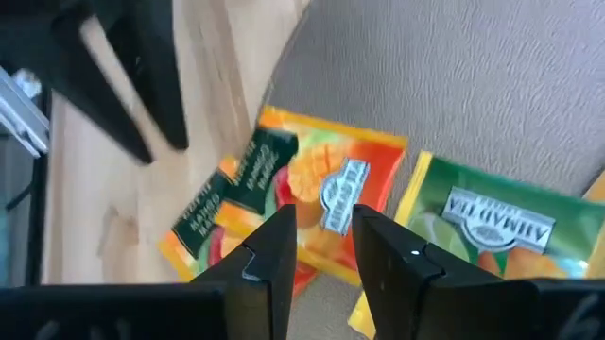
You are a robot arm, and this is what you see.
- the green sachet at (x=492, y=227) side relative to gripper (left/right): right
